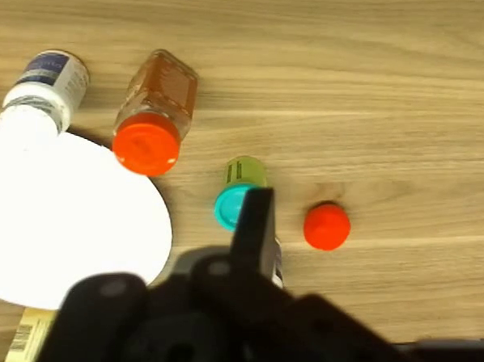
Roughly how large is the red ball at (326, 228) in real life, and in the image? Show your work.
Real size ≈ 4.7 cm
Edges: (326, 200), (326, 250)
Size in pixels = 250 - 200 = 50 px
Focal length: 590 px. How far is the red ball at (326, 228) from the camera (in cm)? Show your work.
Depth = focal length * real size / size in pixels = 590 * 4.7 / 50 = 55.5 cm
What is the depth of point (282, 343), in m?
0.088
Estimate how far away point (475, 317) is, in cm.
69.7
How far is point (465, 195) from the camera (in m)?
0.591
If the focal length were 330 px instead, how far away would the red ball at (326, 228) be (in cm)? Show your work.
Depth = focal length * real size / size in pixels = 330 * 4.7 / 50 = 31.0 cm
